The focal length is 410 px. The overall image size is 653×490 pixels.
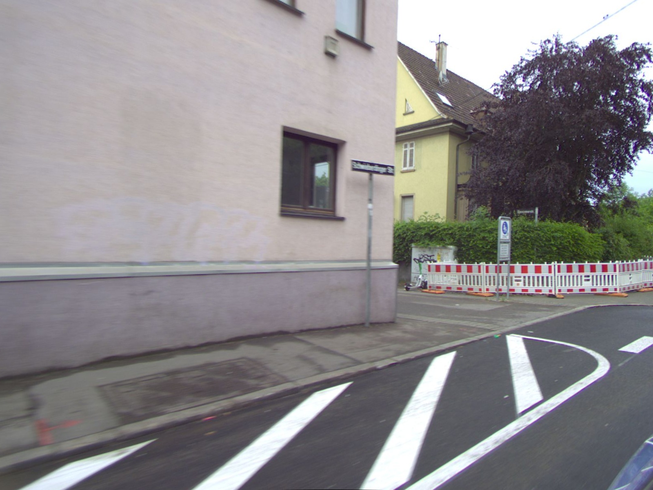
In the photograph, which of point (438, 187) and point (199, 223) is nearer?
point (199, 223)

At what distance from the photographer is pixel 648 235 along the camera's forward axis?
19.9 metres

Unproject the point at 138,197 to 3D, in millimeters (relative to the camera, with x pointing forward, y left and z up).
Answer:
(5092, 2339, 575)

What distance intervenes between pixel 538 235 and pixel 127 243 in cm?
1447

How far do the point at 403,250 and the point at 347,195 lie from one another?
1131cm

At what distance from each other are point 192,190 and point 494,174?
50.3 feet

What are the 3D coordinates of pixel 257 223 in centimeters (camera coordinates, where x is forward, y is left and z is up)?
(620, 106, 32)

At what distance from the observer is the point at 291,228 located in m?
6.62

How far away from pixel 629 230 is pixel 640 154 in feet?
11.7

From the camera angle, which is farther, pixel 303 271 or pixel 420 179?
pixel 420 179

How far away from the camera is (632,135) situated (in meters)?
18.0

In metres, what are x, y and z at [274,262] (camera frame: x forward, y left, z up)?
(6.38, 0.81, -0.26)

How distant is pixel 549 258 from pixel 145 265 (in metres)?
14.7

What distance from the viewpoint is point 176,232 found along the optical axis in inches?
213

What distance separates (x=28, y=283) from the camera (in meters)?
4.27

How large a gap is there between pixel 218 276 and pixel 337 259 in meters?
2.32

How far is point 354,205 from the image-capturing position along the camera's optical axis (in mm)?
7504

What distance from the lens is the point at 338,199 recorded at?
7488 mm

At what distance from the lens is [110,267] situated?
15.9 feet

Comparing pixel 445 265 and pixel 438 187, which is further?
pixel 438 187

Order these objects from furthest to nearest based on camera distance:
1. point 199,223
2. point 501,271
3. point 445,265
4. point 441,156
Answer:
point 441,156 → point 445,265 → point 501,271 → point 199,223

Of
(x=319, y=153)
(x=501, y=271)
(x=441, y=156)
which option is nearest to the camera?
(x=319, y=153)

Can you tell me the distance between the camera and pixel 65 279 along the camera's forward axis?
14.7 ft
